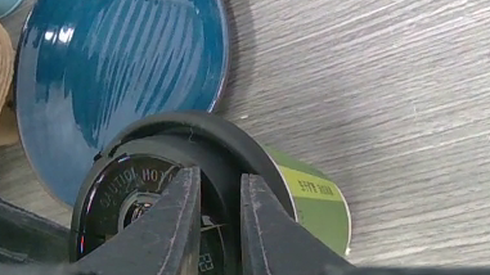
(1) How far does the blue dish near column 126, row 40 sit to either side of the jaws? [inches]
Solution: left by 2.5 in
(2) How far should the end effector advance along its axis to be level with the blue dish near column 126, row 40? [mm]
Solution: 162 mm
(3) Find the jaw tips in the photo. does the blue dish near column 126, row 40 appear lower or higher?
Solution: higher
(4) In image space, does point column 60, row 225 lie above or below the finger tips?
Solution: below
